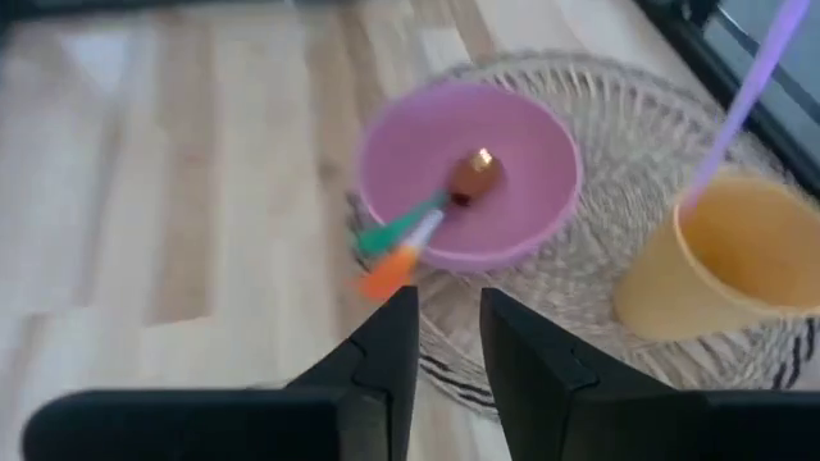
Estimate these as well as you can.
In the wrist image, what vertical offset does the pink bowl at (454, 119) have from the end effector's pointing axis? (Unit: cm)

Up by 2.2 centimetres.

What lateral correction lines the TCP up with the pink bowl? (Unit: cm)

Right by 2.3 centimetres.

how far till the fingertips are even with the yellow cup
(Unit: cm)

13.8 centimetres.

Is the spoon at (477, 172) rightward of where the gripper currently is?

Yes.

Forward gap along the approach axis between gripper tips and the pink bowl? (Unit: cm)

24.6 centimetres.

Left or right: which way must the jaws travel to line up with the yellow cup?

Right.

